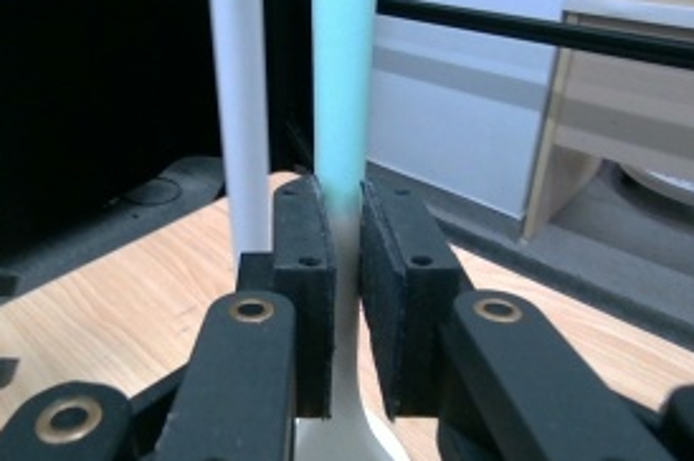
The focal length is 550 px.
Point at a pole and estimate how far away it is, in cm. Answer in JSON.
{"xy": [234, 62], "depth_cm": 21.2}
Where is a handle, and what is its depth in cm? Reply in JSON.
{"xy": [345, 46], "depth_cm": 8.6}
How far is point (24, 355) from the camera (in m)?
0.512
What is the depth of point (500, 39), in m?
1.424
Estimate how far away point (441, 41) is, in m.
1.538
